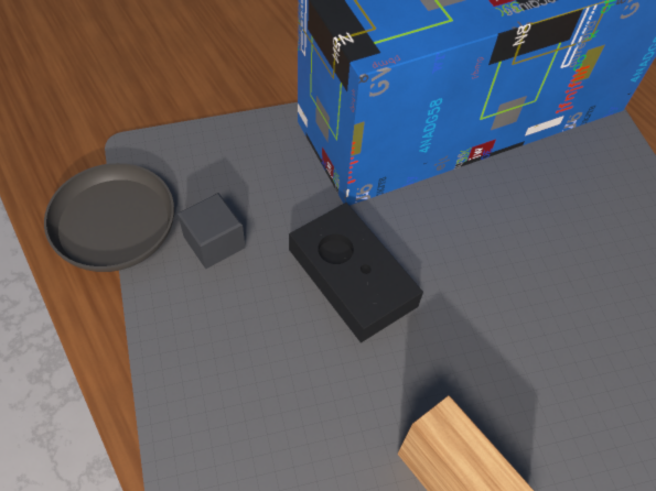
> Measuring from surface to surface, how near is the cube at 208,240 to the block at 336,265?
3.1 cm
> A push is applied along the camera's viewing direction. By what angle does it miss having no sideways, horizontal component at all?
32 deg
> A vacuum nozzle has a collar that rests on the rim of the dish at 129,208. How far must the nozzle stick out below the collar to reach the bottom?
1.2 cm
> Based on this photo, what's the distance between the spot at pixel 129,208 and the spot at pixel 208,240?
8.2 cm
